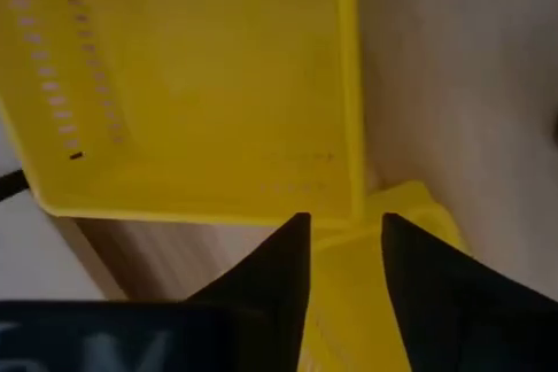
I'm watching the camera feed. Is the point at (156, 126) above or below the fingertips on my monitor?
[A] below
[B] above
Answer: [B]
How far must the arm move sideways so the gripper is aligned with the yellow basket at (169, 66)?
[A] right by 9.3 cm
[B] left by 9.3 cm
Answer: [B]
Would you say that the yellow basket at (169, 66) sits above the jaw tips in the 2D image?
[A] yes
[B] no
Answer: [A]
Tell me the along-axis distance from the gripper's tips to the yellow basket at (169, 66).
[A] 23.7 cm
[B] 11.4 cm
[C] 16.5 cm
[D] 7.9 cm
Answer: [B]
